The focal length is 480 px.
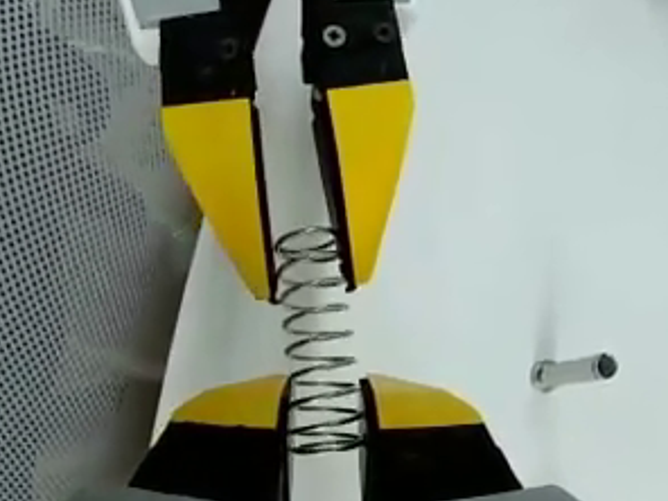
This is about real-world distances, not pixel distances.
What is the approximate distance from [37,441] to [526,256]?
0.860 ft

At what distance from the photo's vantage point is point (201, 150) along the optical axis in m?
0.109

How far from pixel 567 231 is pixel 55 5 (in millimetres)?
287

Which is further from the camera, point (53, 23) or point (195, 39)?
point (53, 23)

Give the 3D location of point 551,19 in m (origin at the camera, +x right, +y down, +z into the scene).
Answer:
(0.168, -0.168, 0.304)

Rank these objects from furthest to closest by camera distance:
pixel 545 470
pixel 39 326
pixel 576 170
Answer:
pixel 576 170, pixel 545 470, pixel 39 326

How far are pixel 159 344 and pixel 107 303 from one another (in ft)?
0.141

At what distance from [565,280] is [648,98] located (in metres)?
0.172

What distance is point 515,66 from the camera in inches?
11.27

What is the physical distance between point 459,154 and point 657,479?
0.232m

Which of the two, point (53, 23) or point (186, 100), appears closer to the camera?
point (186, 100)

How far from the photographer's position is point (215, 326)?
0.226 metres

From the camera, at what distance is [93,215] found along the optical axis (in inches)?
8.21

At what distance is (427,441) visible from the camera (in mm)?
82

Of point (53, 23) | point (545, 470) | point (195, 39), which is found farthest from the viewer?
point (545, 470)

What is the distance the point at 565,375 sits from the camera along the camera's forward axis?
0.195 m

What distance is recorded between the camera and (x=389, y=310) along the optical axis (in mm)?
233

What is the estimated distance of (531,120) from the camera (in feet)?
0.896

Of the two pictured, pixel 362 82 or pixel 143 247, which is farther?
pixel 143 247

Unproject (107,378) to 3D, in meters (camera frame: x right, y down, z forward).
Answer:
(-0.112, 0.068, 0.216)

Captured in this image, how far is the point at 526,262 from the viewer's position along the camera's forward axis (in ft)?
0.802

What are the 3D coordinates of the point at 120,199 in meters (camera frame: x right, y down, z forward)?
(-0.106, -0.023, 0.221)

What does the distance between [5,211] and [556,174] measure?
0.287 m
